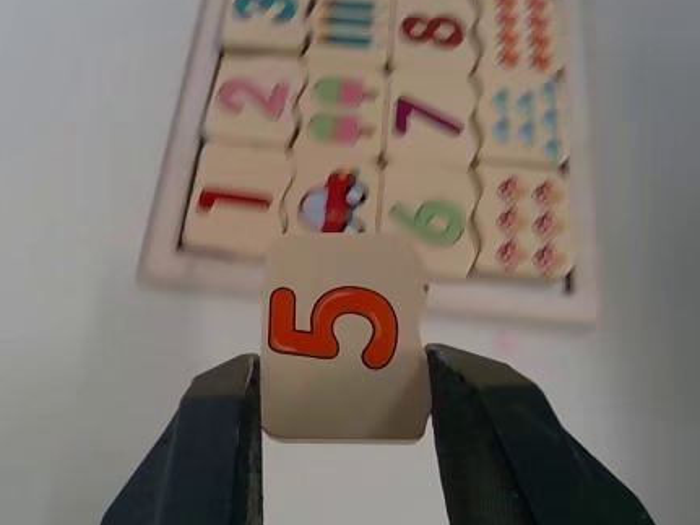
[request] How far do you reckon point (315,366) is from point (96,181)? Report lengths in centimetres. Roughly is fine.
[reply] ~12 centimetres.
[request] So how far is point (307,28) from point (548,480)? Report lengths in centimetres. Roughly is fine.
[reply] ~18 centimetres.
[request] Checking: how far is point (164,455) from point (145,234)? Report lengths in centimetres. Roughly is fine.
[reply] ~12 centimetres.
[request] Is it point (548,480) or point (307,28) that's closer to the camera?
[reply] Point (548,480).
[request] What's nearer the camera in this picture, point (145,234) or point (619,125)?
[reply] Point (145,234).
[request] What's the camera's distance to point (164,455)? Report lengths in centimetres. Roughly is fine.
[reply] ~7 centimetres.
[request] distance from camera to point (315,366)? Report lengths in centimetres. Roughly is fine.
[reply] ~10 centimetres.
[request] So how far away from us is point (96,181) in this picture? Report lengths in centimetres. Roughly is fine.
[reply] ~19 centimetres.
